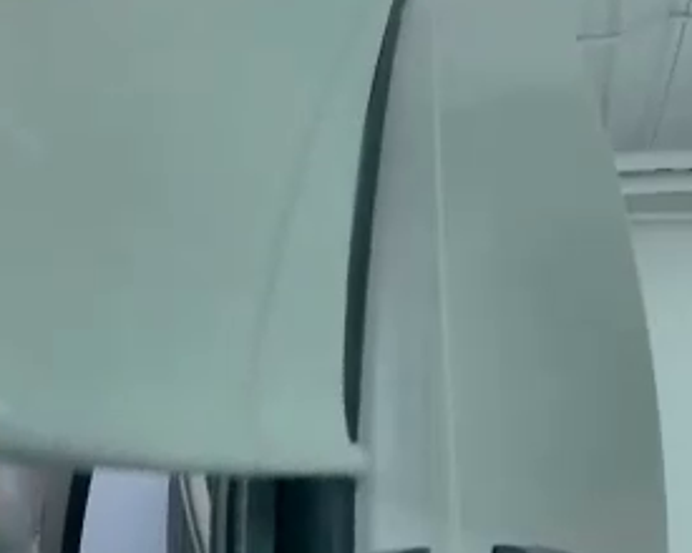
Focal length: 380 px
- Given the point at (313, 498) and the point at (670, 187), return the one farther from the camera.
- the point at (670, 187)
- What's the camera's distance to the point at (652, 421) in centimeters?
- 18.2 cm
- Please compute the straight-line distance between the point at (572, 509) and the point at (479, 496). (in centimeters)
- 6.5 cm
- What's the camera's distance to the point at (595, 302) in centimeters?
- 23.9 cm
- Report the point-to-point distance between the point at (652, 421) and the point at (313, 498). (in centimeters)
- 24.3 cm
- How far is the point at (595, 521) from where the picture was taken in centimeters?
- 17.2 cm
- So how far is the point at (595, 521) from the point at (670, 187) in centimeters?
- 194.6 cm
